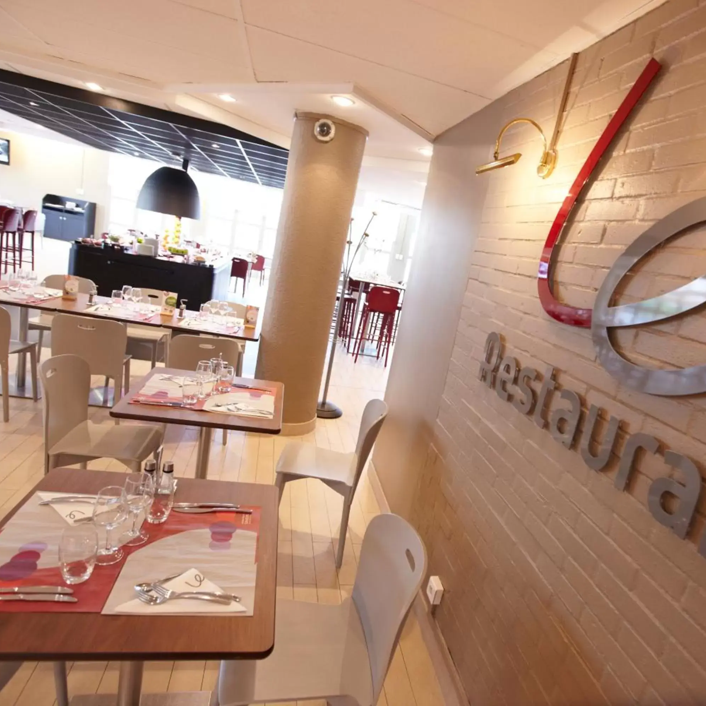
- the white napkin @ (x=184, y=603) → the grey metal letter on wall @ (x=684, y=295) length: 107.0cm
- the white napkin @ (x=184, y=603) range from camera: 102.8cm
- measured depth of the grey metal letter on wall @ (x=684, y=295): 101.4cm
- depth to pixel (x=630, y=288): 116.8cm
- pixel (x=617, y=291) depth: 119.6cm
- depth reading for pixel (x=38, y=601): 96.8cm
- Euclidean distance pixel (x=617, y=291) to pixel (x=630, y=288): 3.2cm
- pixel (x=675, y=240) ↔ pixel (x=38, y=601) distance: 132.4cm
